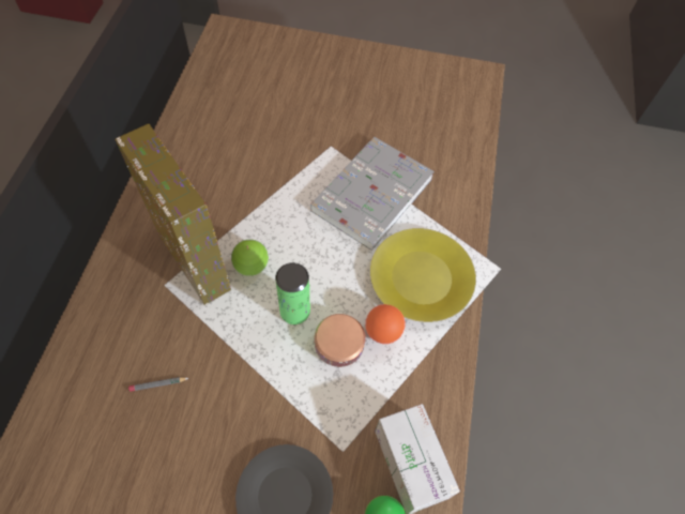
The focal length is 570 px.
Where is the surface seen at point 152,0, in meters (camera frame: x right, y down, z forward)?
(-0.419, -0.565, 1.264)

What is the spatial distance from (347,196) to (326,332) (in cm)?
28.7

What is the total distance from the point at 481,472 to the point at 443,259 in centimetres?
69.7

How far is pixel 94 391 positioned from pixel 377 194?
603mm

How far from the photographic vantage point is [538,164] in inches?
77.58

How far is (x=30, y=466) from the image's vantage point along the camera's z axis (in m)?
0.863

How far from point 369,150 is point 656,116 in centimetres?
139.7

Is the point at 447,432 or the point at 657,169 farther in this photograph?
the point at 657,169

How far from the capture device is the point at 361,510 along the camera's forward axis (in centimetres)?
85.0

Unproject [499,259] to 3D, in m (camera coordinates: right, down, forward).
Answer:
(0.486, 0.008, 1.776)

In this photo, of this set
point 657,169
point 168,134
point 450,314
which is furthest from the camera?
point 657,169

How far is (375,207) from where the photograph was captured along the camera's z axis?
3.578 feet

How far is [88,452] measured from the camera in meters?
0.876

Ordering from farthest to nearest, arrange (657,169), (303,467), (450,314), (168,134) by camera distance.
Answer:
(657,169)
(168,134)
(450,314)
(303,467)

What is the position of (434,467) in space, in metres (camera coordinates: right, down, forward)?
(0.129, 0.297, 0.810)

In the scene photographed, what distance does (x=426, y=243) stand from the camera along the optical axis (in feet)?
3.513

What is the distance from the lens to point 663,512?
1.431m

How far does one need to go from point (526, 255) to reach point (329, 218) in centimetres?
92.2

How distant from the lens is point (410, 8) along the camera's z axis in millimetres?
2355

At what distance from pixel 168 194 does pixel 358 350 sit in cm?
38.5

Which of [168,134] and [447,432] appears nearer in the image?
[447,432]

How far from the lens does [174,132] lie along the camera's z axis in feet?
3.922

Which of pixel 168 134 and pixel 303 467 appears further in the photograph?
pixel 168 134
